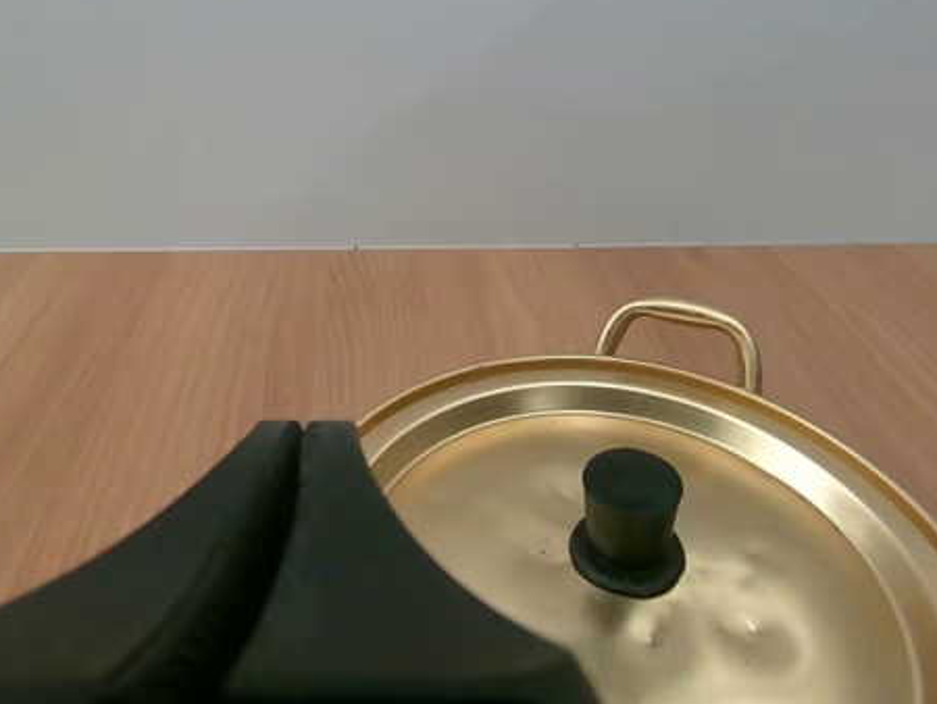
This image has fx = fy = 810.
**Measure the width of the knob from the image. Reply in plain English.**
I'd say 2 cm.

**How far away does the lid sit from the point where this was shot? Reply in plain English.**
Looks like 19 cm.

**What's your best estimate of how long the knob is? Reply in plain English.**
around 3 cm

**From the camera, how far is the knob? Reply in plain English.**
It's roughly 18 cm from the lens.

